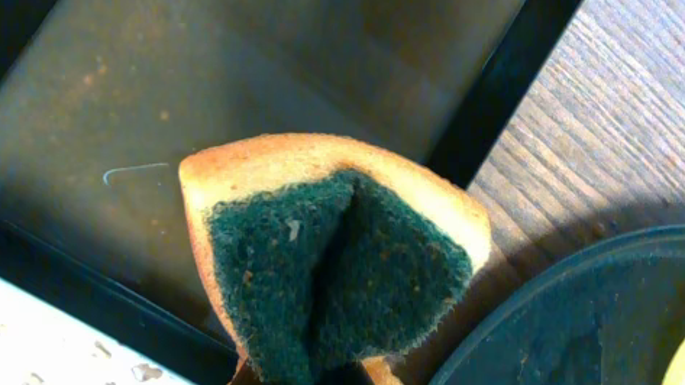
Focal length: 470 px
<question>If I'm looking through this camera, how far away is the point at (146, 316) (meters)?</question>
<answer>Approximately 0.195 m.</answer>
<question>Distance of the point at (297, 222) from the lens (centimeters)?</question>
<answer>Approximately 7.0 cm.</answer>
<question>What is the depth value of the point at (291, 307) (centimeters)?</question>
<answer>Approximately 7.3 cm.</answer>
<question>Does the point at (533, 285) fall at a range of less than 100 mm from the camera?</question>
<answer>No.</answer>
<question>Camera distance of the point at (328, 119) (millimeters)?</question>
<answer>Approximately 219 mm.</answer>
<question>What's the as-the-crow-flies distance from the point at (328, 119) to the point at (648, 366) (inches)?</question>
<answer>Approximately 9.2 in.</answer>
